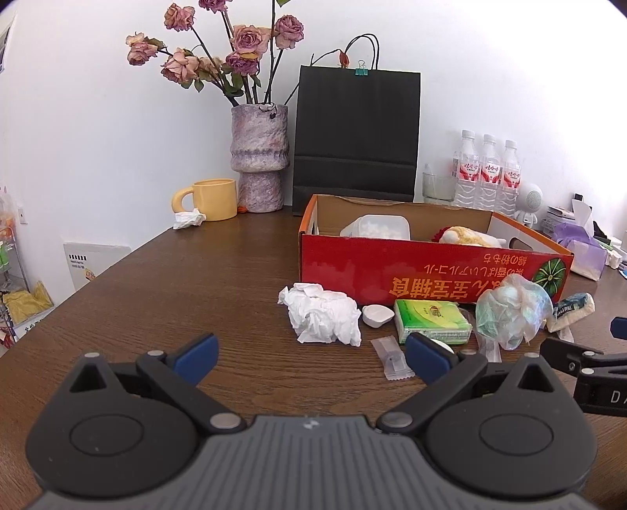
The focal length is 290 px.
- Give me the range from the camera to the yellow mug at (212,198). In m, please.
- Approx. 0.562 m.
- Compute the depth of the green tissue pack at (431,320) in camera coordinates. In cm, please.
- Approx. 23.7 cm.
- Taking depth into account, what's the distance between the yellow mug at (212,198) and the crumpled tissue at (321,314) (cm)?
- Approx. 42.5 cm.
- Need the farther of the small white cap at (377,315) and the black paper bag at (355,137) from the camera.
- The black paper bag.
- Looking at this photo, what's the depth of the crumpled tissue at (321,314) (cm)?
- Approx. 23.8 cm.
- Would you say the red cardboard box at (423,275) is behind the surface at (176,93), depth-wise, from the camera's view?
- No.
